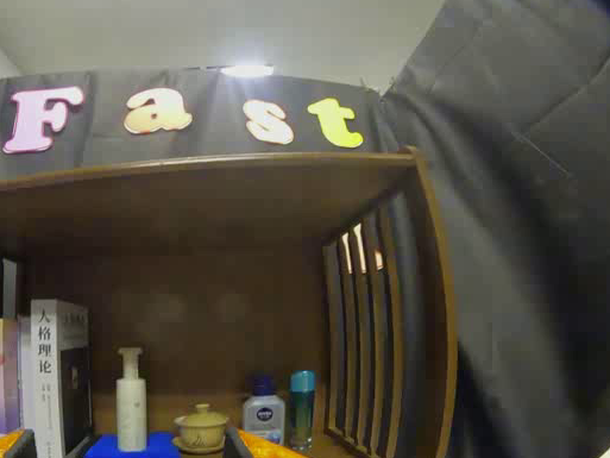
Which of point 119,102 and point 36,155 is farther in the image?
point 119,102

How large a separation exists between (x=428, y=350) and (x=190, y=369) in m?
0.40

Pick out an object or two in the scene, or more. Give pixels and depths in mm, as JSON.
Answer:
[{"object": "lidded cup", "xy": [201, 428], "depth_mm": 456}, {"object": "brown wooden cabinet", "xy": [155, 206], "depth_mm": 396}, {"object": "small bottle", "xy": [264, 416], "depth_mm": 494}, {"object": "white pump bottle", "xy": [131, 400], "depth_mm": 436}, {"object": "back stand books", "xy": [48, 384], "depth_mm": 338}]

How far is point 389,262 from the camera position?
0.45 meters

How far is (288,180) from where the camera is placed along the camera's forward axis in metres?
0.39

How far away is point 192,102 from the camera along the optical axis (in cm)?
127.4

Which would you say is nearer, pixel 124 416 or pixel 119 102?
pixel 124 416

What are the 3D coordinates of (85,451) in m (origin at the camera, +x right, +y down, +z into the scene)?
(-0.272, 0.352, 0.385)

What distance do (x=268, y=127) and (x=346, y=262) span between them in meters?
0.88

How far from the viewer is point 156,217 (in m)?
0.43

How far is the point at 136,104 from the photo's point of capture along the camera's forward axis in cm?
120.1

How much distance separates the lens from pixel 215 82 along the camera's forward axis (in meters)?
1.36

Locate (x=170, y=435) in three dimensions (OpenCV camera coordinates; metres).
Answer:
(-0.182, 0.368, 0.498)

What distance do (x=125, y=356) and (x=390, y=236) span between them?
1.291 ft

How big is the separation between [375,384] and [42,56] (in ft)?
9.85

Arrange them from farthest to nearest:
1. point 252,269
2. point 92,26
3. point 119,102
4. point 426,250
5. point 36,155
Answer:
point 92,26 > point 119,102 > point 36,155 > point 252,269 > point 426,250

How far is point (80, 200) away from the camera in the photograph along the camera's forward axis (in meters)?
0.34

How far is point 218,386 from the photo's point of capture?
572 mm
